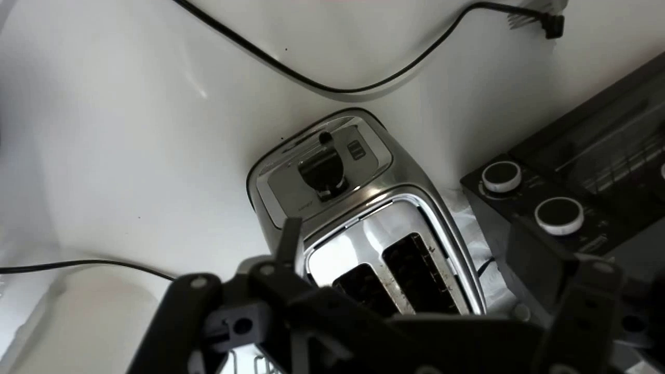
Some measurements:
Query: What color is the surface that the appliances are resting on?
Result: White
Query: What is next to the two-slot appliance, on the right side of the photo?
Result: A black appliance with round knobs
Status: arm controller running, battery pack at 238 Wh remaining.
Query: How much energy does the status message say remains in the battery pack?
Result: 238 Wh
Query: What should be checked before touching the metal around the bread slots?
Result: That it has cooled down
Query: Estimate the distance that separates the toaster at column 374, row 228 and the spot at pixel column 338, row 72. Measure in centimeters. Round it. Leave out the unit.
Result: 20
